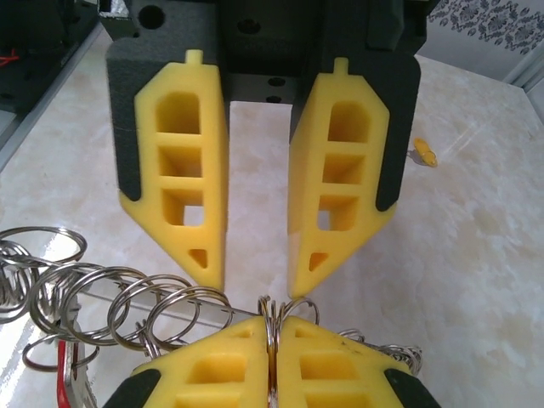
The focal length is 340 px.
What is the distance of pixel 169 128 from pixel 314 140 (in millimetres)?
38

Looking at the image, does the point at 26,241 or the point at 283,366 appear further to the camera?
the point at 26,241

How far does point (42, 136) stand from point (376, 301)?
0.344 m

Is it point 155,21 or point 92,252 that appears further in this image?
point 92,252

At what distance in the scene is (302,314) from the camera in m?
0.281

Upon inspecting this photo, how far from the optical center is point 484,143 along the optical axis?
0.499 meters

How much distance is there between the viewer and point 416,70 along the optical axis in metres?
0.083

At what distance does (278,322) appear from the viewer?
85 mm

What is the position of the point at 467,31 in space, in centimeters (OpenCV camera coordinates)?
(36.4, -33.0, 61.8)

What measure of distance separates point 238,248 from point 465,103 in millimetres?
478

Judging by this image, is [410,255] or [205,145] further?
[410,255]

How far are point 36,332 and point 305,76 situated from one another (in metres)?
0.244

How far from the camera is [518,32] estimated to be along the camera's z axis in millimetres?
616

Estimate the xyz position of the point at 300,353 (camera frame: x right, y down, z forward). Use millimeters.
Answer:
(6, 30, 70)

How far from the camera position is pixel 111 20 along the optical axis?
3.95 inches

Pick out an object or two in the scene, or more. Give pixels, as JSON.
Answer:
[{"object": "split ring", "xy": [269, 307]}, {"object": "keyring", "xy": [127, 287]}]

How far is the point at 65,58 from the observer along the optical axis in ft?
1.179

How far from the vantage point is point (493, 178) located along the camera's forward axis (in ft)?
1.494
